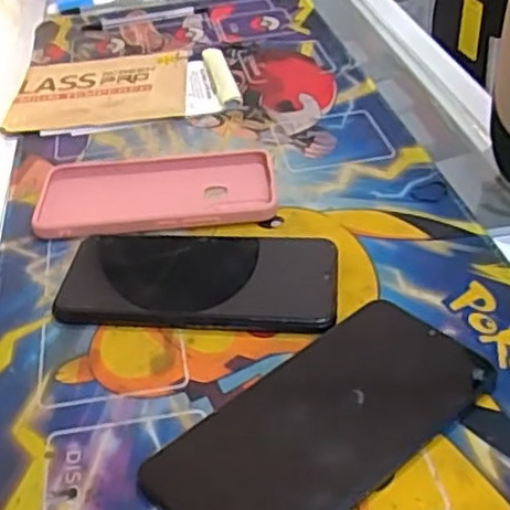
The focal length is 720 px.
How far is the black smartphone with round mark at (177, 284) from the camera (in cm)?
42.3
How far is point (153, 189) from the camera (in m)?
0.504
